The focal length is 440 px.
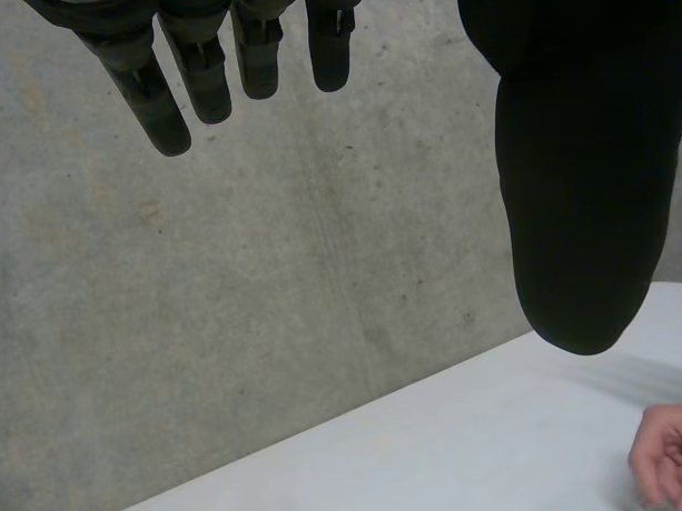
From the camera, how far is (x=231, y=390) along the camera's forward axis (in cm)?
68.4

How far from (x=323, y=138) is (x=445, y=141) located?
0.741ft

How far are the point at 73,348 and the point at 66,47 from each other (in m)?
0.419

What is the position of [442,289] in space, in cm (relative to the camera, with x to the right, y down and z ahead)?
(18.3, 6.2, 78.6)

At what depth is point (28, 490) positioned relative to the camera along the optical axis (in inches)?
23.92

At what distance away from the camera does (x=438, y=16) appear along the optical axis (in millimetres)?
767

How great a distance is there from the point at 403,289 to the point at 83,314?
496 millimetres

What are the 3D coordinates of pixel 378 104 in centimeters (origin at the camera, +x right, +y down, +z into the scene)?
(6.4, -25.5, 73.9)

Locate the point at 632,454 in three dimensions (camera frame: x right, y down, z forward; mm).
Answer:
(248, 170, 364)

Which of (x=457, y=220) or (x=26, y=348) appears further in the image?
(x=457, y=220)

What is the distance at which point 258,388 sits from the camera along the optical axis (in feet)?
2.282

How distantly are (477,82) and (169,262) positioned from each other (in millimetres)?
619

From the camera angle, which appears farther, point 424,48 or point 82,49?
point 424,48

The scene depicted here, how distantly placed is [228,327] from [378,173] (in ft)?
1.154

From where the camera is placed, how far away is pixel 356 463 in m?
0.587

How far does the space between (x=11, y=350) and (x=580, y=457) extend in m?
0.732

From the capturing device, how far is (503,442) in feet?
1.774

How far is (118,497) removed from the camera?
640 millimetres

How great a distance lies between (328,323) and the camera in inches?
28.59

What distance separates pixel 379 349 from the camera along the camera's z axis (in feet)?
2.476
